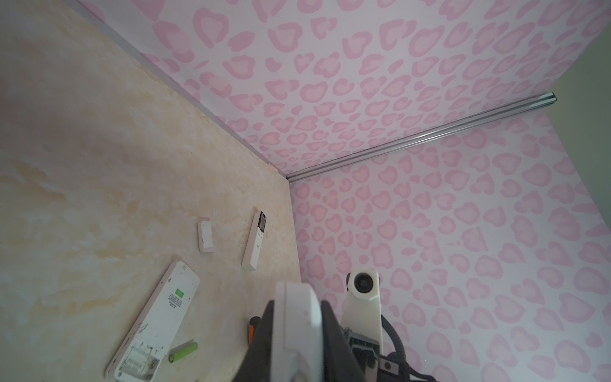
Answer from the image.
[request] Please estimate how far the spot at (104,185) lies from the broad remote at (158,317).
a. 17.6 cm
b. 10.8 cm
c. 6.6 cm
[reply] a. 17.6 cm
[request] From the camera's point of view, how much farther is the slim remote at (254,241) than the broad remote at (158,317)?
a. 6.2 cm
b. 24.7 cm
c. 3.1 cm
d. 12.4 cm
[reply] b. 24.7 cm
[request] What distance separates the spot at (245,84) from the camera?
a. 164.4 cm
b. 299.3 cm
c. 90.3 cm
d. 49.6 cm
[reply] d. 49.6 cm
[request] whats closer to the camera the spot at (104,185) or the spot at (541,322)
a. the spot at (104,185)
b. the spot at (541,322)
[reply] a. the spot at (104,185)
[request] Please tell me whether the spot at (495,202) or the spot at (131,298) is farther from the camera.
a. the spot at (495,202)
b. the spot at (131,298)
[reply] a. the spot at (495,202)
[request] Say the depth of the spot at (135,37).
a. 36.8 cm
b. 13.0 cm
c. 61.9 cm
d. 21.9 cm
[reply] a. 36.8 cm
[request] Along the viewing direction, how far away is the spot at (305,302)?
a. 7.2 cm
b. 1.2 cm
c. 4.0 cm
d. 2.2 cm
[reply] a. 7.2 cm
